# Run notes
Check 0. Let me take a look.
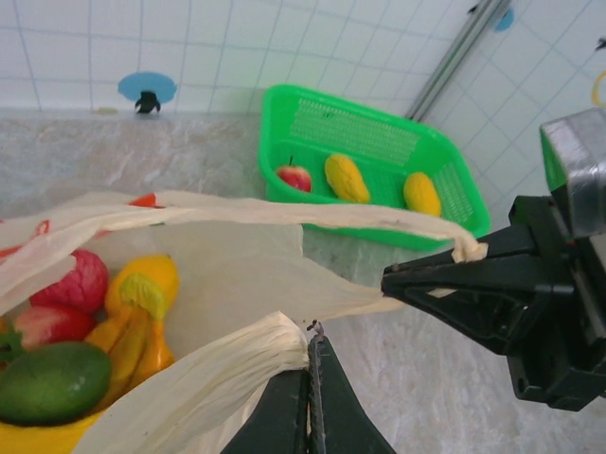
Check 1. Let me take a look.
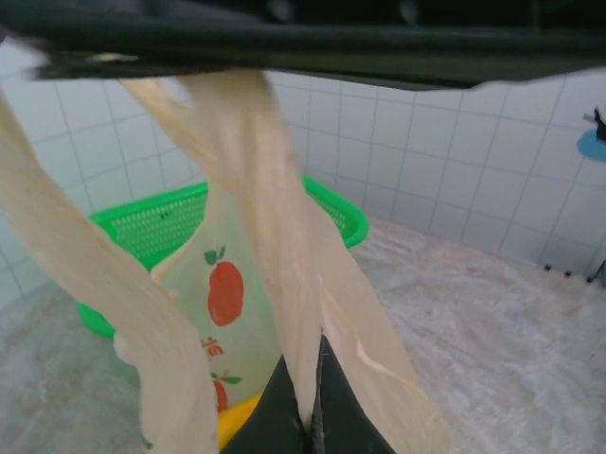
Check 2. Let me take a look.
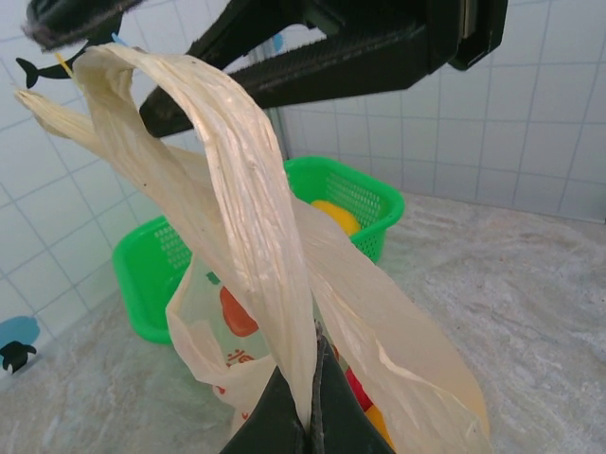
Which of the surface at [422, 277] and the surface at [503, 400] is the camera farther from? the surface at [422, 277]
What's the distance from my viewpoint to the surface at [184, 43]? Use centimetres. roughly 64.4 centimetres
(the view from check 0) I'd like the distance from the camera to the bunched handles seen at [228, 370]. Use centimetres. roughly 8.7 centimetres
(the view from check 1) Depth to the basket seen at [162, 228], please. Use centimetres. roughly 58.4 centimetres
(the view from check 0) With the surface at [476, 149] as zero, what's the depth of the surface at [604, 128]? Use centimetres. roughly -68.1 centimetres
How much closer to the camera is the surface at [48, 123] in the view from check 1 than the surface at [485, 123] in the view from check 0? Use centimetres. 28.8 centimetres
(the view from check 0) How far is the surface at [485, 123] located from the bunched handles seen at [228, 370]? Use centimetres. roughly 86.8 centimetres
